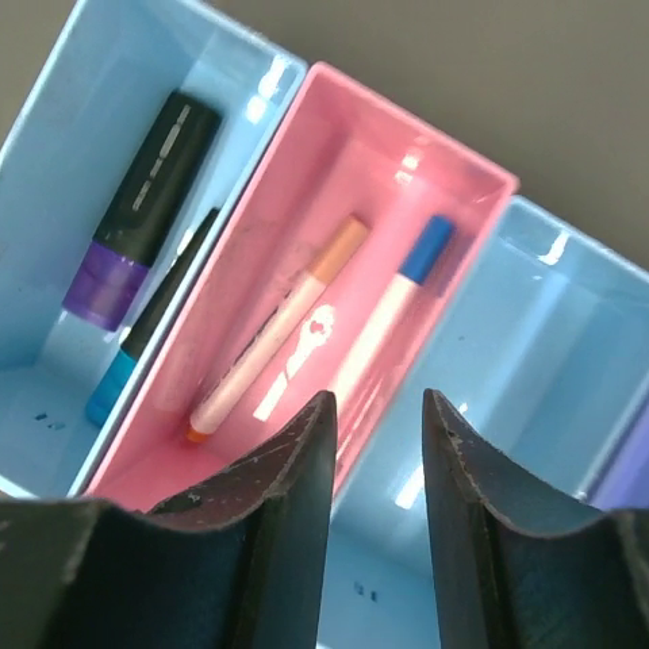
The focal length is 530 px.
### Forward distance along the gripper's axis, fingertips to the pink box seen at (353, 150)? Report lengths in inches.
5.1 in

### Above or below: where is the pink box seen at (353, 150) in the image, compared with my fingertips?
Above

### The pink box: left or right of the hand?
Left

